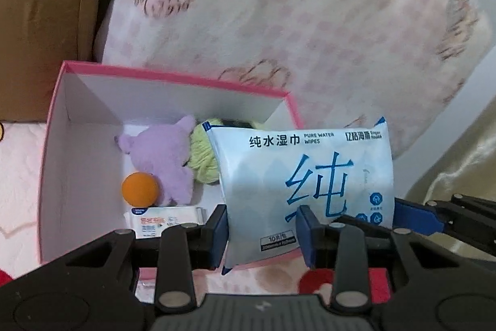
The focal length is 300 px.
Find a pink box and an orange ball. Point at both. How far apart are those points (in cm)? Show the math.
Pink box: pixel (174, 80), depth ~ 32.6 cm
Orange ball: pixel (140, 189), depth ~ 30.2 cm
Difference in the image plane ~ 12.4 cm
Depth difference = 32.6 - 30.2 = 2.4 cm
Total distance = sqrt(difference in the image plane**2 + depth difference**2) = sqrt(12.4**2 + 2.4**2) = 12.6 cm
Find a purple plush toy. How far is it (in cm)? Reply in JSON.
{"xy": [166, 159], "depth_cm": 34.0}
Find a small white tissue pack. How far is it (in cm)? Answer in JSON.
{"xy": [164, 218], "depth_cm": 31.8}
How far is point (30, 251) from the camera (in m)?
0.24
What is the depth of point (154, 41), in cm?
29.4
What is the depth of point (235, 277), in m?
0.34
